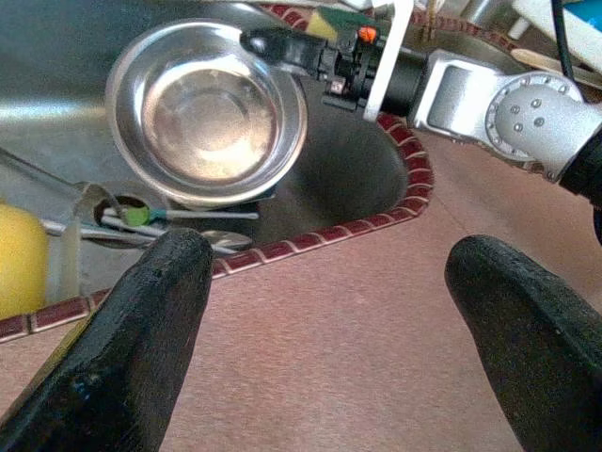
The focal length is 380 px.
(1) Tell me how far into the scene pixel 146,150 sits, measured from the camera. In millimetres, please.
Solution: Pixel 146,150 sits about 278 mm away.
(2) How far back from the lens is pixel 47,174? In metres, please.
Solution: I'd say 0.361 m.
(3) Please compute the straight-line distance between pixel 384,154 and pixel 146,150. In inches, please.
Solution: They're about 7.6 in apart.
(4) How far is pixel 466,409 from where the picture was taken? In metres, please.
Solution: Roughly 0.172 m.
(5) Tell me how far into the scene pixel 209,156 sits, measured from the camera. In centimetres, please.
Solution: Pixel 209,156 sits about 29.7 cm away.
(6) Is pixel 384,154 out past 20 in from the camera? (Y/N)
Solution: N
